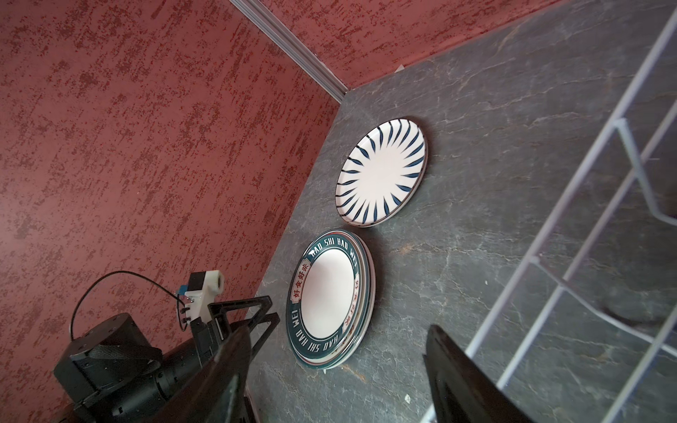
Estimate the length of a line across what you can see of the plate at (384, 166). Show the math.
True span: about 19.8 cm
Opposite edges: (349, 223), (414, 123)
Span in pixels = sqrt((414 - 349)^2 + (223 - 123)^2) = 119 px
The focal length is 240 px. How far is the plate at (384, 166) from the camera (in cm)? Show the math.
Distance from the camera = focal length * true span / span in pixels = 240 * 19.8 / 119 = 39.9 cm
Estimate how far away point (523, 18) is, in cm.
34.1
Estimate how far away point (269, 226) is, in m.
0.685
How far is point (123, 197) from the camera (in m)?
0.504
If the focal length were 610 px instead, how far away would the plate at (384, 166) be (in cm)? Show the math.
Distance from the camera = focal length * true span / span in pixels = 610 * 19.8 / 119 = 101.5 cm
